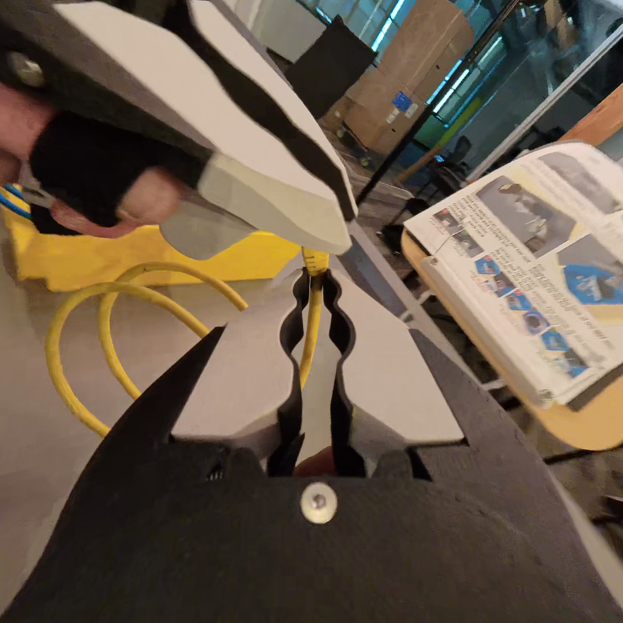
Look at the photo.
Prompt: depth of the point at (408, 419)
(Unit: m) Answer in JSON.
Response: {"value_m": 0.068}

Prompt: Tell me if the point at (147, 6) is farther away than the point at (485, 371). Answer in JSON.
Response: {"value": false}

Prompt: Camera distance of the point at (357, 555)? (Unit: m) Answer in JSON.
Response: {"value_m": 0.045}

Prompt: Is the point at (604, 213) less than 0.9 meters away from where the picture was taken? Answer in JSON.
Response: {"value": true}

